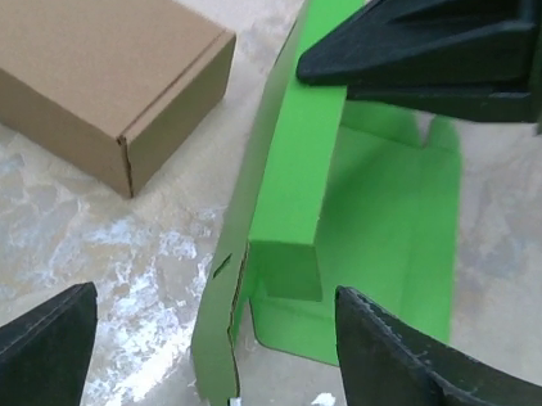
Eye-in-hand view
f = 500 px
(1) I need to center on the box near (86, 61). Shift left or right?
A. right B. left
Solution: B. left
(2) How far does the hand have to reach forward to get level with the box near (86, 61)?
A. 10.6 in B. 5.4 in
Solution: B. 5.4 in
